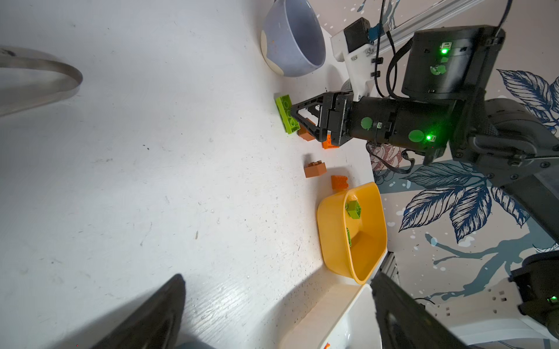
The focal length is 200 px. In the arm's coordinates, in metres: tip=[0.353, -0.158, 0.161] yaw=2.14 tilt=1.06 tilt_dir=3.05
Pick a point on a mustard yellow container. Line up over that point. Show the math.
Mustard yellow container: at (346, 257)
Spot straight below the gripper: (163, 259)
Gap right in the picture ≈ 0.277 m
Gap up in the picture ≈ -0.016 m
Picture right, in the arm's axes = (cos(yaw), sin(yaw)) = (cos(2.14), sin(2.14)) = (-0.539, 0.842)
Picture up, in the arm's axes = (-sin(yaw), cos(yaw)) = (-0.842, -0.539)
Move = gap right × picture right + gap up × picture up = 0.277 × (-0.539, 0.842) + (-0.016) × (-0.842, -0.539) = (-0.136, 0.242) m
Target = tip + move = (0.353, -0.158) + (-0.136, 0.242) = (0.217, 0.084) m
Distance to move = √((-0.136)² + 0.242²) = 0.278 m
Lined up before the move (within 0.02 m)? 0.278 ≥ 0.02, so no
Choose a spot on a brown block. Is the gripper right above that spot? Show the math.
Brown block: at (315, 169)
Spot straight below the gripper: (163, 259)
Gap right in the picture ≈ 0.235 m
Gap up in the picture ≈ 0.131 m
Picture right, in the arm's axes = (cos(yaw), sin(yaw)) = (cos(2.14), sin(2.14)) = (-0.539, 0.842)
Picture up, in the arm's axes = (-sin(yaw), cos(yaw)) = (-0.842, -0.539)
Move = gap right × picture right + gap up × picture up = 0.235 × (-0.539, 0.842) + 0.131 × (-0.842, -0.539) = (-0.237, 0.127) m
Target = tip + move = (0.353, -0.158) + (-0.237, 0.127) = (0.116, -0.031) m
Distance to move = √((-0.237)² + 0.127²) = 0.269 m
Lined up (within 0.02 m)? 0.269 ≥ 0.02, so no
